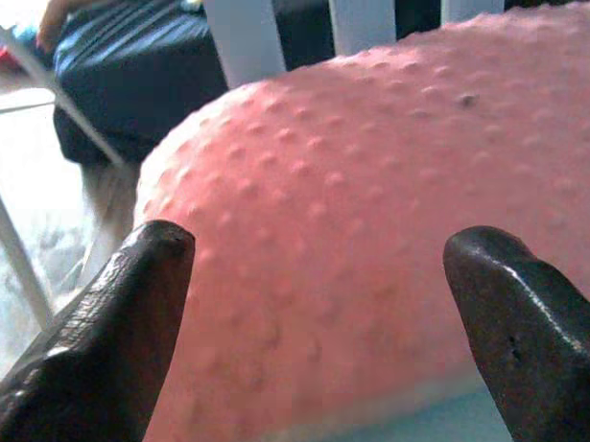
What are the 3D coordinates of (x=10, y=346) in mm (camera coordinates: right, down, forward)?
(-437, 193, 589)

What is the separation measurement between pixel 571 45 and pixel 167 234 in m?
0.268

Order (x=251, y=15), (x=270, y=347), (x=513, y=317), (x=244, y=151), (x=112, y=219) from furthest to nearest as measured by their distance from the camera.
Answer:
(x=112, y=219)
(x=251, y=15)
(x=244, y=151)
(x=270, y=347)
(x=513, y=317)

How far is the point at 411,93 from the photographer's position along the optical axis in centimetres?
22.1

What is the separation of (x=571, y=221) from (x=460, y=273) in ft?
0.352

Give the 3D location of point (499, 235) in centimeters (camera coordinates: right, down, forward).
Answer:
(4.5, 0.3, 8.5)

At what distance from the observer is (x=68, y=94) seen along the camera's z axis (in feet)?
2.155

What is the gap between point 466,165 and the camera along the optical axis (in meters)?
0.184

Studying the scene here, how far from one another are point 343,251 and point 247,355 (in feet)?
0.185

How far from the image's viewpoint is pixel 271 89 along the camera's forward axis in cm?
25.3

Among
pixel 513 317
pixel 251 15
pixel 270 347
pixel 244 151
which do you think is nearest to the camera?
pixel 513 317

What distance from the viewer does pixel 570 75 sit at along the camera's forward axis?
21.6 cm

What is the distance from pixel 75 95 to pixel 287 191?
0.634m

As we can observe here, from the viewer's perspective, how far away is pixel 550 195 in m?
0.171

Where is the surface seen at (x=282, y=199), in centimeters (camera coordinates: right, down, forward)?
(-0.6, -1.0, 18.1)

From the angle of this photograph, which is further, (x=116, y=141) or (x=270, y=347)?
(x=116, y=141)

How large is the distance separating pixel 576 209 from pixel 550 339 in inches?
5.37

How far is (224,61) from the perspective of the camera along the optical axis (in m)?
0.277

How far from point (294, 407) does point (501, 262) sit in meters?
0.092

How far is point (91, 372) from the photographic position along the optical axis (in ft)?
0.185

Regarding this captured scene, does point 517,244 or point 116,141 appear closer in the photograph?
point 517,244

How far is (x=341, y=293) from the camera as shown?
0.499 ft
